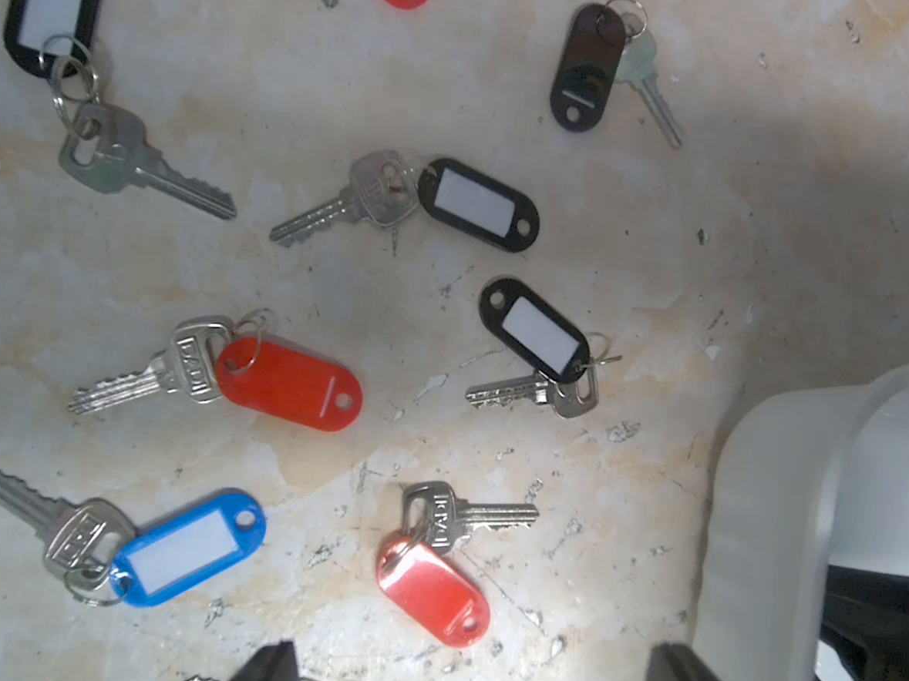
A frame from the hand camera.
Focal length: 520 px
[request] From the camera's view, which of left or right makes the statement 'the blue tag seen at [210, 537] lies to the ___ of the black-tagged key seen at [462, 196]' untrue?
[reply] right
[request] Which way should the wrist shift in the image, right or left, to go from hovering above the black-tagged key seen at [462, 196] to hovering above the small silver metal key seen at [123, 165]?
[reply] left
